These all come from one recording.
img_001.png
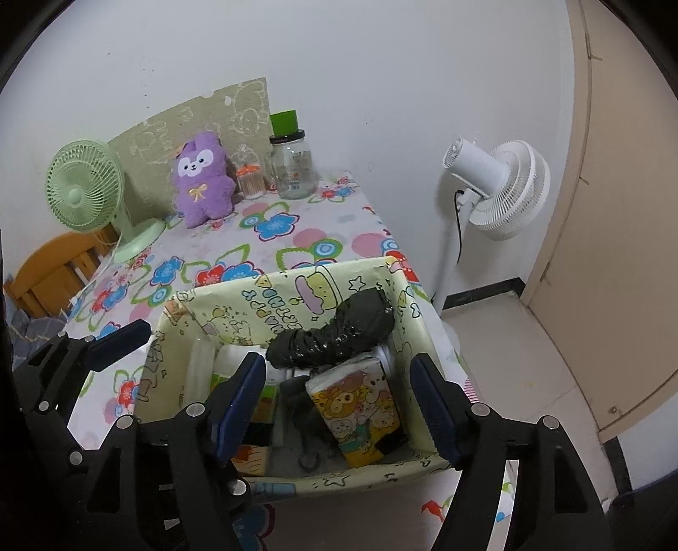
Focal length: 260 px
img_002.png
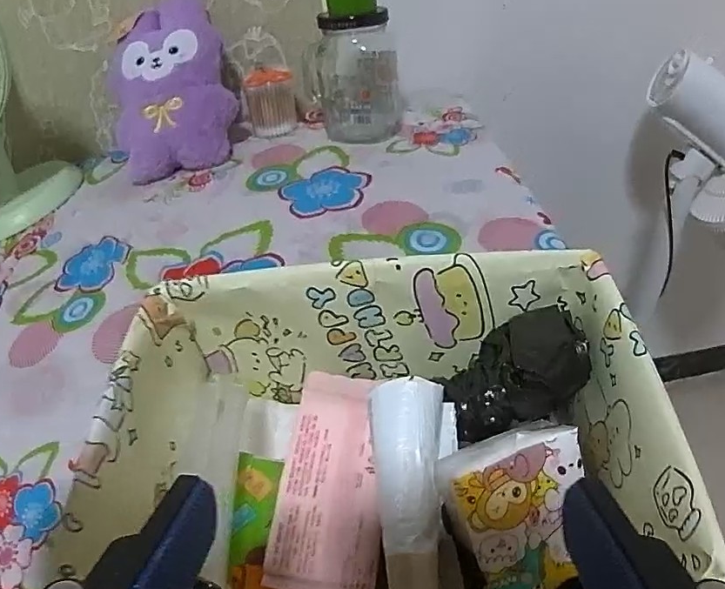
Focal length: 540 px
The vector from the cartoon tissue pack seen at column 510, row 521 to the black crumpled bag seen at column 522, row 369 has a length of 5.5 cm.
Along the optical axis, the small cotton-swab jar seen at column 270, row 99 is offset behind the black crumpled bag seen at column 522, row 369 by 39.5 cm.
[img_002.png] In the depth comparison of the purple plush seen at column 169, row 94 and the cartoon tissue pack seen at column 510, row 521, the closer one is the cartoon tissue pack.
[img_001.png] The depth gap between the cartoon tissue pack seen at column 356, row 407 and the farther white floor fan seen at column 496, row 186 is 35.9 cm.
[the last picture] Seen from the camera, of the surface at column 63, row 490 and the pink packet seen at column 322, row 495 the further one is the surface at column 63, row 490.
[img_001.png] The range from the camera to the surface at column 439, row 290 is 93.2 cm.
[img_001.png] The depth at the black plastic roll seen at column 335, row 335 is 18.7 cm.
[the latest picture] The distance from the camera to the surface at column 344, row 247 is 40.9 cm.
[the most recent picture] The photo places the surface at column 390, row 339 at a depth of 23.5 cm.
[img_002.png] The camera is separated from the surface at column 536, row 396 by 19.3 cm.
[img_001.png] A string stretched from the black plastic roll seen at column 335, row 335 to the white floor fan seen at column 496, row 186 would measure 58.6 cm.
